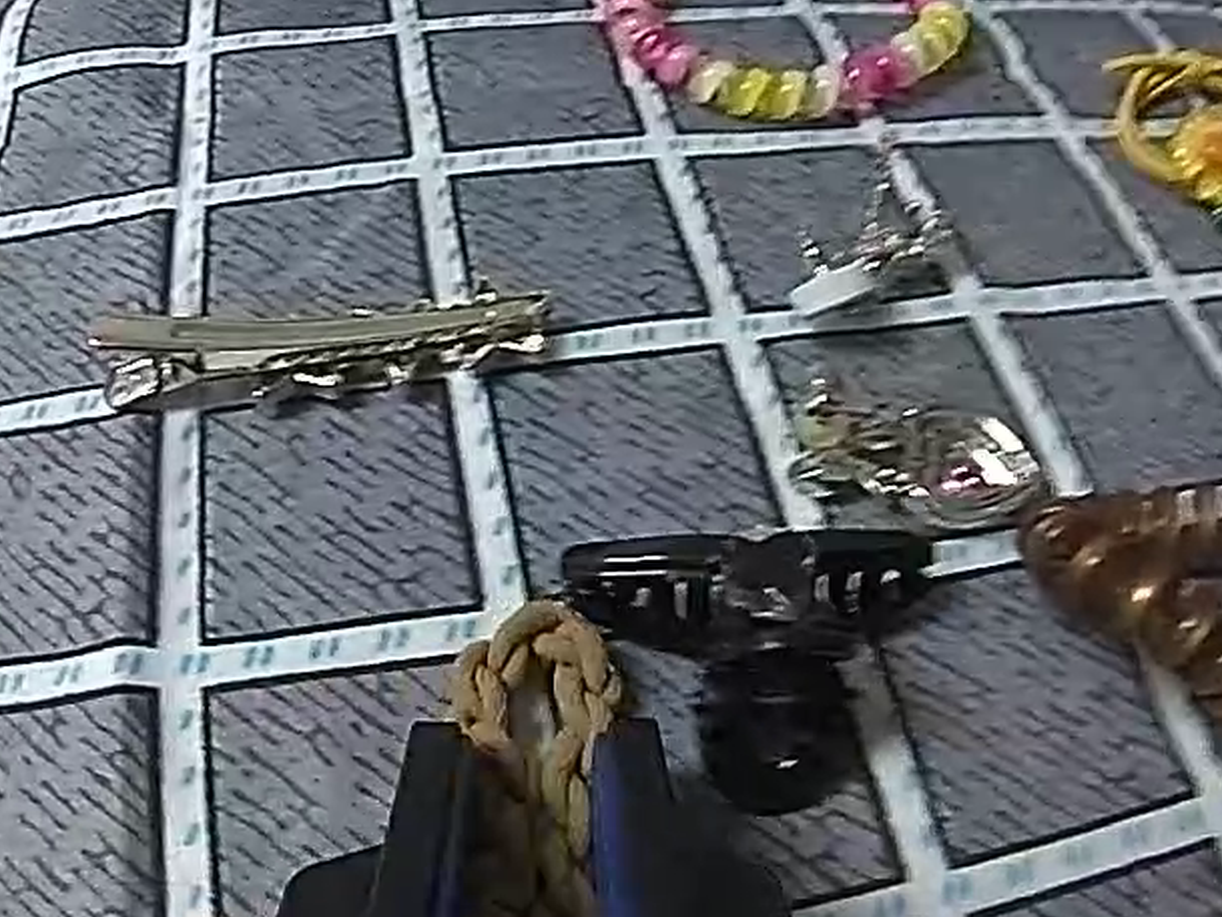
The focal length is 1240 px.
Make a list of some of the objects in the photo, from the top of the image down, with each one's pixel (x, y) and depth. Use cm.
1. silver hair clip: [899, 243], 18.8 cm
2. silver hair clip: [161, 360], 16.9 cm
3. silver hair clip: [942, 470], 15.7 cm
4. black hair claw clip: [771, 619], 12.8 cm

